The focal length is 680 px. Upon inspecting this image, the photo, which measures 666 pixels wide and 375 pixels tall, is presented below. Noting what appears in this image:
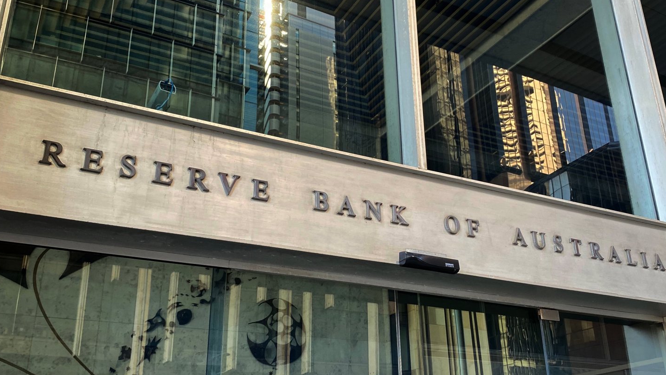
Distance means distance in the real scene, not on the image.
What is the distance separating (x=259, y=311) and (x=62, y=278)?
4.80 ft

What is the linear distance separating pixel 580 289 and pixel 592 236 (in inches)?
25.3

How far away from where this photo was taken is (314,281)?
5615 mm

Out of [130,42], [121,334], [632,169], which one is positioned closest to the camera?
[121,334]

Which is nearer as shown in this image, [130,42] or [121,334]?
[121,334]

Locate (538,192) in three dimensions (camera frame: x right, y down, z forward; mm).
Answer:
(2091, 55, 6848)

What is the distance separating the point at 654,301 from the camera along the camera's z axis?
6.75 m

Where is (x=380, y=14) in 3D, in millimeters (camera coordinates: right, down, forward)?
(504, -1832, 7180)

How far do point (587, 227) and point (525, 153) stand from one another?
3.38ft

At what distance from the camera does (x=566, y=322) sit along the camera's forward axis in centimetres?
668

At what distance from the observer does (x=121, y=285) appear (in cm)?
489

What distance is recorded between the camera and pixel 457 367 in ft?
19.4

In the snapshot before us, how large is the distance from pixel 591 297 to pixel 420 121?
2440mm

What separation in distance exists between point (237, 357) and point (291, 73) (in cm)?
269

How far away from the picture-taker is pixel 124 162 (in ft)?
15.8

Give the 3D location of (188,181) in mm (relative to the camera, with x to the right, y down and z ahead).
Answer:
(-1060, -46, 5006)

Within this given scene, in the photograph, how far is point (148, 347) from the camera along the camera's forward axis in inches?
189

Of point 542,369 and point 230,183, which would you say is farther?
point 542,369

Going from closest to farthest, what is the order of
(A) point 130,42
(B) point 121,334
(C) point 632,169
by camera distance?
(B) point 121,334 → (A) point 130,42 → (C) point 632,169

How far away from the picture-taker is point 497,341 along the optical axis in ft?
20.4

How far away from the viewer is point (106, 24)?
5.68m

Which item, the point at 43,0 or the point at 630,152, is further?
the point at 630,152

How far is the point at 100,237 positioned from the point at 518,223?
3.75 metres
